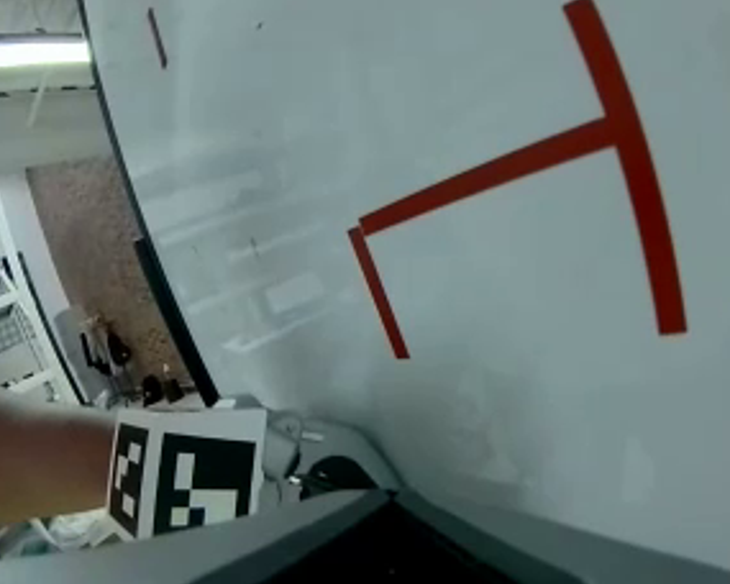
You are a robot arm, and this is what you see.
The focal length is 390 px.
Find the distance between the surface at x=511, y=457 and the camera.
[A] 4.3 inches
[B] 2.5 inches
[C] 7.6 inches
[C] 7.6 inches
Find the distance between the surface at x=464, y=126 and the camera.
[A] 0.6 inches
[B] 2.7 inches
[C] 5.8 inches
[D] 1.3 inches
[C] 5.8 inches
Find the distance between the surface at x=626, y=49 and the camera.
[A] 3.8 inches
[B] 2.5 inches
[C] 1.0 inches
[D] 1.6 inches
[A] 3.8 inches
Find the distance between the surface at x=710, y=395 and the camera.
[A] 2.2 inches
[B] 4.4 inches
[B] 4.4 inches
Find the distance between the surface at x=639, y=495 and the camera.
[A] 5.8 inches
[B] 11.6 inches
[A] 5.8 inches
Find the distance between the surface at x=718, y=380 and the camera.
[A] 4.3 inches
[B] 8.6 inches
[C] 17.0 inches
[A] 4.3 inches
